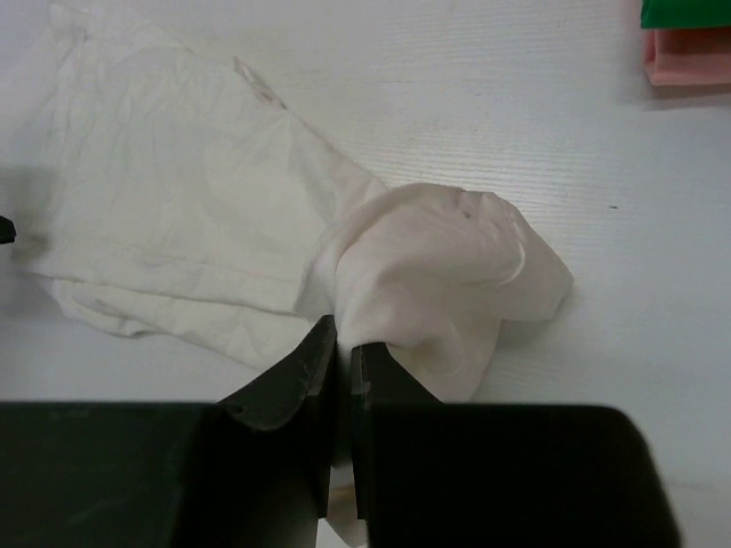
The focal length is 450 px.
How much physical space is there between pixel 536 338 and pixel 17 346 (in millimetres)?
491

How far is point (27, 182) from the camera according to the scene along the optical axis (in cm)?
46.3

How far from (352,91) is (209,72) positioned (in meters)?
0.14

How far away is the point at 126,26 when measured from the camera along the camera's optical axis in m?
0.43

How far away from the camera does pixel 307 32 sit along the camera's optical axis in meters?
0.36

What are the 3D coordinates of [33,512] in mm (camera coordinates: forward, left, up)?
(30, 23, -16)

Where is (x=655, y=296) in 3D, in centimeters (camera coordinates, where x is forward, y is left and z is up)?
(26.8, -17.5, -0.9)

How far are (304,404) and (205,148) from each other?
0.36 meters

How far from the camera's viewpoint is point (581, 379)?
0.909 ft

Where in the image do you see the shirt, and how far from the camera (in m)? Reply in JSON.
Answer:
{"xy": [446, 263], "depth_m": 0.155}

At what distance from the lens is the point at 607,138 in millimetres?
285

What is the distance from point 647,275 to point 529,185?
0.299ft

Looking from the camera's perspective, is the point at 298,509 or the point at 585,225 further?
the point at 585,225

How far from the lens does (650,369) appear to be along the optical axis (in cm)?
26.6

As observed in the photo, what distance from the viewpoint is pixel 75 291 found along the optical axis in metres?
0.43

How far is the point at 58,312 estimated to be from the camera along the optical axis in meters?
0.43

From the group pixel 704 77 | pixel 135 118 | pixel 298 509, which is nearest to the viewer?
pixel 298 509

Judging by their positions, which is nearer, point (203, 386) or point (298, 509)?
point (298, 509)
